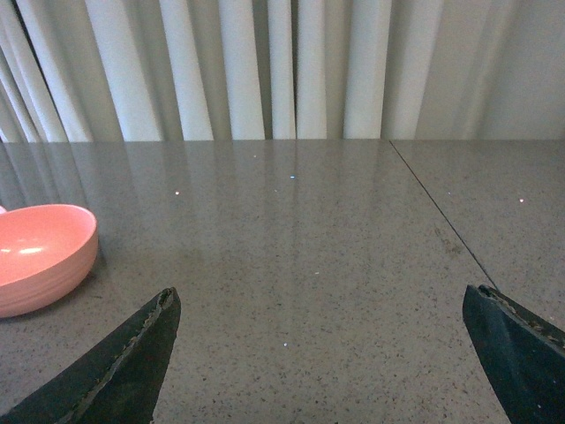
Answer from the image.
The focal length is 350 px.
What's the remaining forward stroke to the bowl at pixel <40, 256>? About 8.6 inches.
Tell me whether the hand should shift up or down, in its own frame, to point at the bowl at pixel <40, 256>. Down.
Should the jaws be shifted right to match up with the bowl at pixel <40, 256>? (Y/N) N
